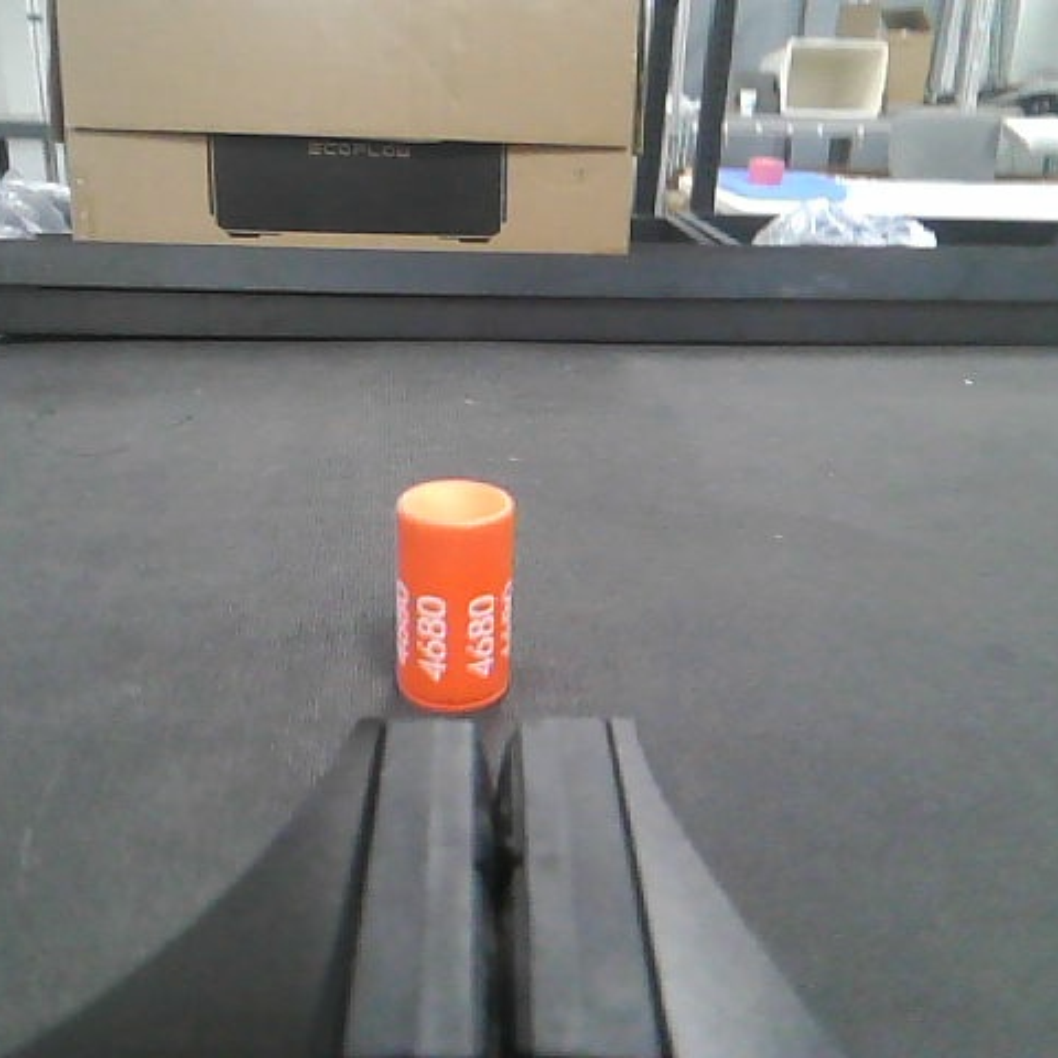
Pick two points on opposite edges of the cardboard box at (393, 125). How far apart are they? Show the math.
True span ≈ 44.0 cm
Opposite edges: (67, 125), (633, 125)
Apparent span = 633 - 67 = 566 px
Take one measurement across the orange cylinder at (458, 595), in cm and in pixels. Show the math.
True span ≈ 4.2 cm
Opposite edges: (397, 595), (510, 595)
Apparent span = 510 - 397 = 113 px
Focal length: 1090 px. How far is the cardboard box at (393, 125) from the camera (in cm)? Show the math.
Depth = focal length * true span / apparent span = 1090 * 44.0 / 566 = 84.7 cm
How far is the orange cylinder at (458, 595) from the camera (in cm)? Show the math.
Depth = focal length * true span / apparent span = 1090 * 4.2 / 113 = 40.5 cm
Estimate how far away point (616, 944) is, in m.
0.078
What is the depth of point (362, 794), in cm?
9.4
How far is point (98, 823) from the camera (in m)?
0.358
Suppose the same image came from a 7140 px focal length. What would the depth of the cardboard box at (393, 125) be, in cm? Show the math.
Depth = focal length * true span / apparent span = 7140 * 44.0 / 566 = 555.1 cm
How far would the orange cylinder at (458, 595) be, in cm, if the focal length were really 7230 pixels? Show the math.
Depth = focal length * true span / apparent span = 7230 * 4.2 / 113 = 268.7 cm
